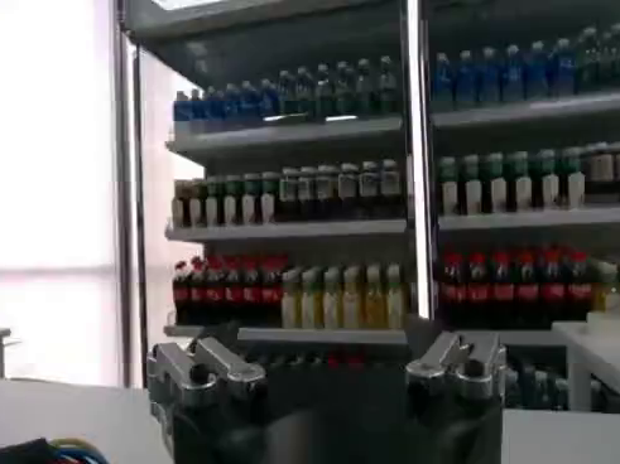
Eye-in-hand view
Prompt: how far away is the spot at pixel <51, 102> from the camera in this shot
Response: 252.7 cm

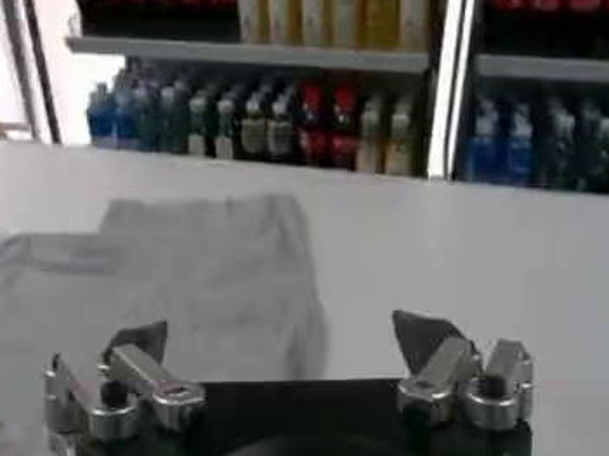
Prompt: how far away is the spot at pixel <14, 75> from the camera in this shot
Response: 221.4 cm

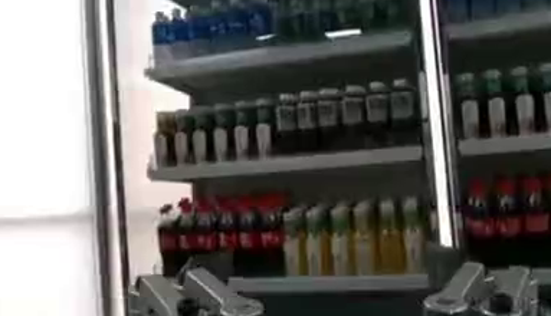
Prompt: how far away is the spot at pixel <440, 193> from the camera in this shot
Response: 118.3 cm

